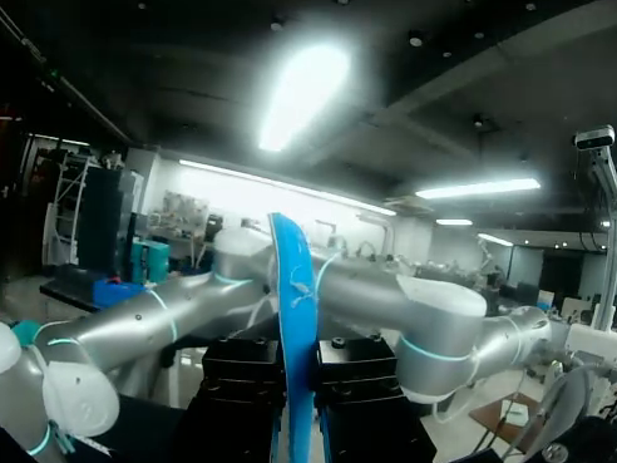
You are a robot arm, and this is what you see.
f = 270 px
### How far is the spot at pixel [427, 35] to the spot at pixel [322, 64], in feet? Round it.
Roughly 3 feet.

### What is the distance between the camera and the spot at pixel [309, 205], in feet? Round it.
That's 20 feet.

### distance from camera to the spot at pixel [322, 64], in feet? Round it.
It's roughly 6 feet from the lens.

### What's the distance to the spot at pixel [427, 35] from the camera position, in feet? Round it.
I'd say 6 feet.

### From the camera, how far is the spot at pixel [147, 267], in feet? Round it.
Its depth is about 5 feet.

